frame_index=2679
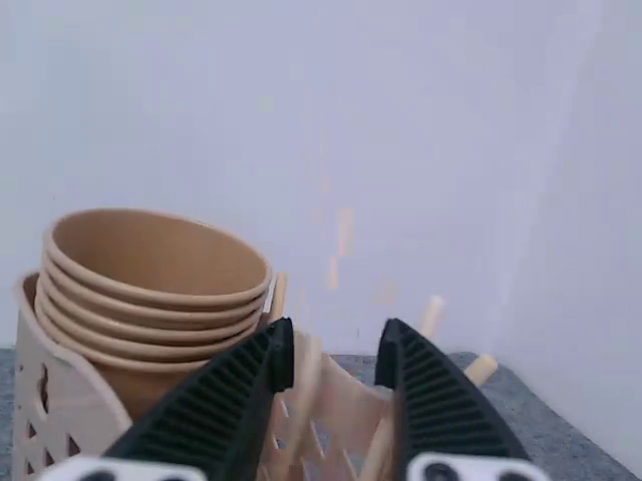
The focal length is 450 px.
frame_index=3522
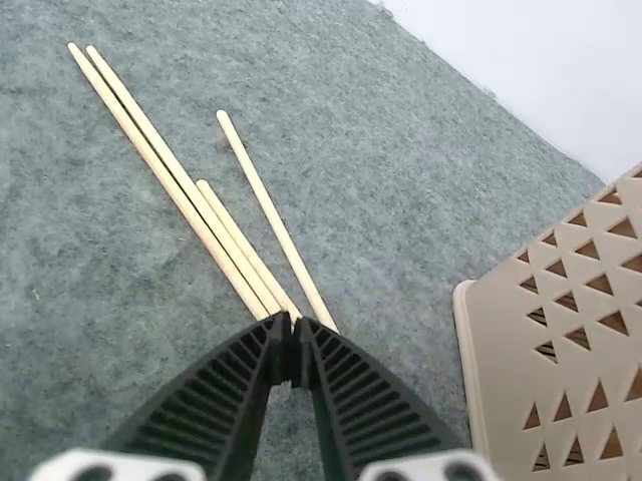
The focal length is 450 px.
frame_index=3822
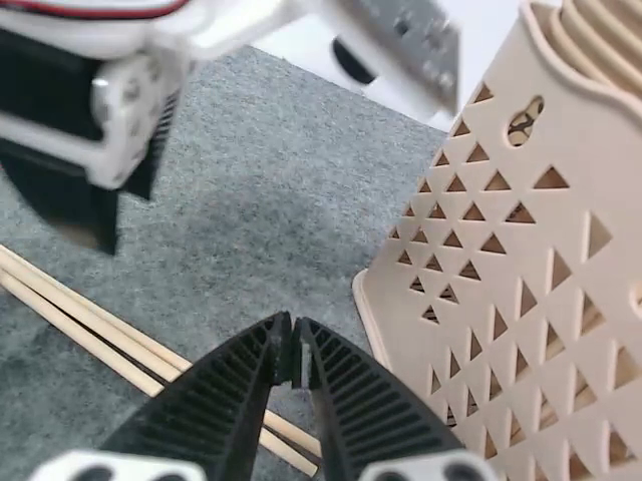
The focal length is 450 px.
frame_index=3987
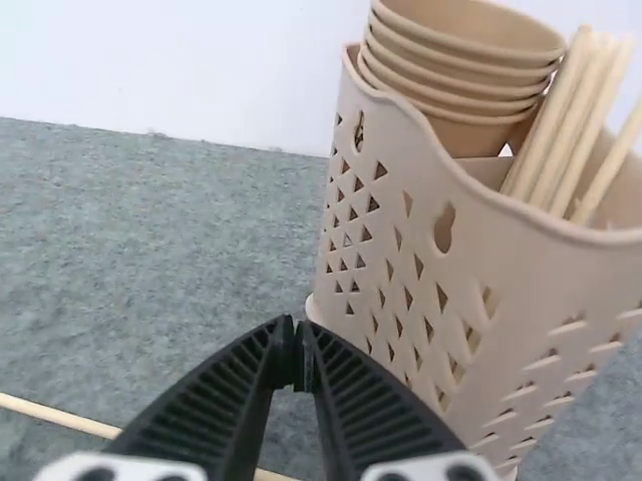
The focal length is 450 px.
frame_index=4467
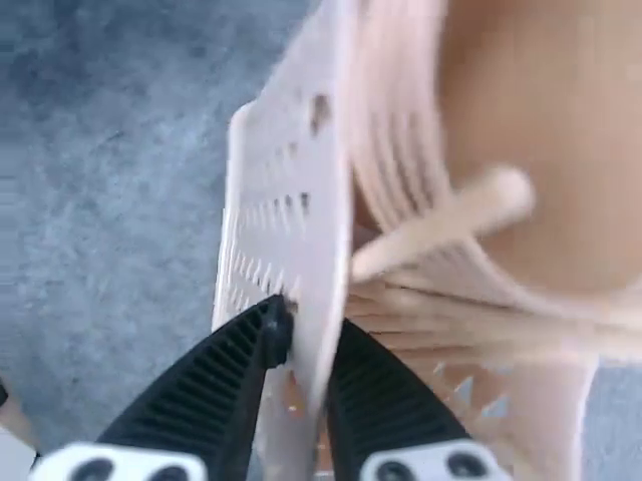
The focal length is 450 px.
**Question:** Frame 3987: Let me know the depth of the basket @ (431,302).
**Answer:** 16.1cm

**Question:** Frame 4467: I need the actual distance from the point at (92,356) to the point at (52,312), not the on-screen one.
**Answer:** 3.3cm

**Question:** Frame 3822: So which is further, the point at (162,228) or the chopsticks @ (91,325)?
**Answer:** the point at (162,228)

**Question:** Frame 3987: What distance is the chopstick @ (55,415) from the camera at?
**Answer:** 21.2cm

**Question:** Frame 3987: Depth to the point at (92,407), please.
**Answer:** 22.0cm

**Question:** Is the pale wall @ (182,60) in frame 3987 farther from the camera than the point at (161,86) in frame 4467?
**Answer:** yep

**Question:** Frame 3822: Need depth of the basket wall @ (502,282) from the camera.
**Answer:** 15.8cm

